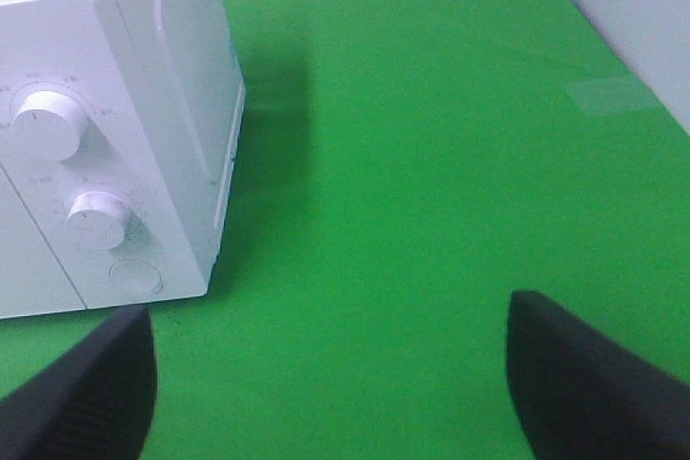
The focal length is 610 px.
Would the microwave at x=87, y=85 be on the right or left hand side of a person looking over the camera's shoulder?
Left
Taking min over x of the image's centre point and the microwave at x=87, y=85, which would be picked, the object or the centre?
The object
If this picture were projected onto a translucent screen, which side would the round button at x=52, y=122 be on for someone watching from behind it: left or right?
Right
